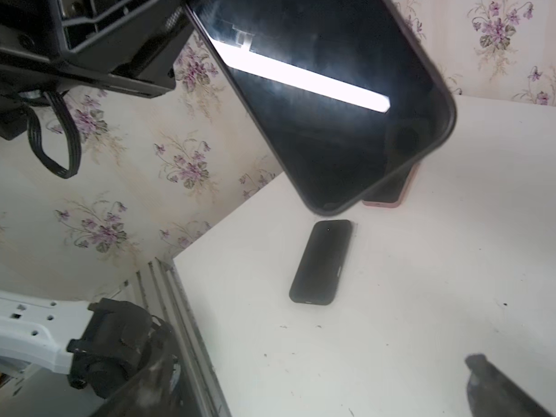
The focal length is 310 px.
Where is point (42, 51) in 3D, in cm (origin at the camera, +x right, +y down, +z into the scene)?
(-11.8, -7.5, 16.9)

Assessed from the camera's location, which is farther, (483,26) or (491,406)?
(483,26)

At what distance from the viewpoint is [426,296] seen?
37.5 cm

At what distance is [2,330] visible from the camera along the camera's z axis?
36.4 cm

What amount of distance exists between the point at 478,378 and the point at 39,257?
0.76 metres

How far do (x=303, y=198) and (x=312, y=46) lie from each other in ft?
0.21

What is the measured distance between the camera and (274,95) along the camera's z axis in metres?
0.14

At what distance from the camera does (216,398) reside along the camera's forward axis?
424 mm

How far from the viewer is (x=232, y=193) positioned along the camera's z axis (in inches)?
30.99

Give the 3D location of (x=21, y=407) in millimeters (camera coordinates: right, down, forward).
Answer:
(-437, 321, 594)

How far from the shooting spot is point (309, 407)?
356 millimetres

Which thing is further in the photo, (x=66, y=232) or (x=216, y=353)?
(x=66, y=232)

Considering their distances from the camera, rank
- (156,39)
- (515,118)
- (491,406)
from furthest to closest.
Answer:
(515,118) → (156,39) → (491,406)

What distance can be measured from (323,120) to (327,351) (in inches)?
13.15

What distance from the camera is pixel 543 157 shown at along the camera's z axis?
435 mm

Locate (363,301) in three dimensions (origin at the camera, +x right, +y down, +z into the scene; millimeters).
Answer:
(121, 120, 414)

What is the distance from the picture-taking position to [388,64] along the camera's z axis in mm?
118

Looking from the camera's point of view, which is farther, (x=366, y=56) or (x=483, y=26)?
(x=483, y=26)

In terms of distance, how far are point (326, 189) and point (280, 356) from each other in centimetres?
34.1

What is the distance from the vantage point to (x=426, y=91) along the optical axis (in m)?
0.11

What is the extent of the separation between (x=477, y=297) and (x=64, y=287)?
2.474 feet

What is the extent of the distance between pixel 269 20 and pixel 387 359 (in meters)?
0.35

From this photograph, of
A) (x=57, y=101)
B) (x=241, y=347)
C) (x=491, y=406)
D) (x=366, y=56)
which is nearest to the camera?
(x=491, y=406)
